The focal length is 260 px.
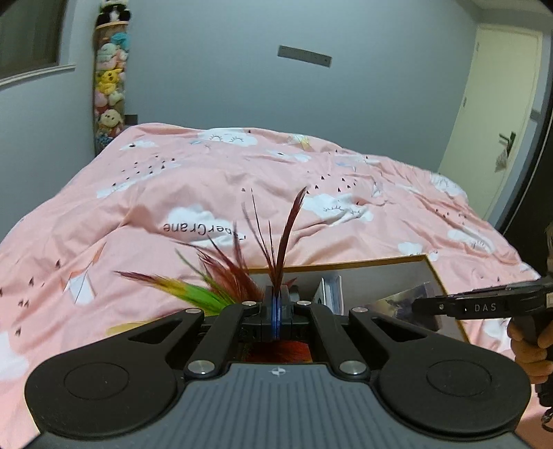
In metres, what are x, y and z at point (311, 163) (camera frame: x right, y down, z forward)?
(0.117, -0.237, 0.888)

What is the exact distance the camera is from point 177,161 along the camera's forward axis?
0.67 m

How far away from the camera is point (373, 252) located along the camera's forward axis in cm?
57.7

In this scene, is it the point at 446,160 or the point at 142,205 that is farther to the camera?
the point at 446,160

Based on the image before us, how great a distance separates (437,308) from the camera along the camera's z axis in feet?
0.71

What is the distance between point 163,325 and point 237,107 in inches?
81.50

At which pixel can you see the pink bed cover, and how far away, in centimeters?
(194,193), 51.8 centimeters

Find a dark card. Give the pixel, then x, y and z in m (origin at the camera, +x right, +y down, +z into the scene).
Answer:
(404,301), at (0.144, 0.080, 0.261)

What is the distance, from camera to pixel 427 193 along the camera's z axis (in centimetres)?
98.4

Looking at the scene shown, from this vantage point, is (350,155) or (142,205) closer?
(142,205)

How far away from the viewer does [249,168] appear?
0.64 m

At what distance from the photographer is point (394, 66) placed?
5.769 ft

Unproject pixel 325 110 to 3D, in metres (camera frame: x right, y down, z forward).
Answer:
(0.391, -1.005, 1.966)

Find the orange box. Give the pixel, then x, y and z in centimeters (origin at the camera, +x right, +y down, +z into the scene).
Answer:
(346, 265), at (9.2, 4.7, 34.0)

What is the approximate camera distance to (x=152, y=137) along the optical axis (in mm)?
924

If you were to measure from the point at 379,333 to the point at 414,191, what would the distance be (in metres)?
1.07

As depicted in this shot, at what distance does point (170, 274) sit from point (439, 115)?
2.74 m

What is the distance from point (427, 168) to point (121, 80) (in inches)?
118.78

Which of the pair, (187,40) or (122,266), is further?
(187,40)

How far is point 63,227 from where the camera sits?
0.38 metres

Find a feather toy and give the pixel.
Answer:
[273, 263]
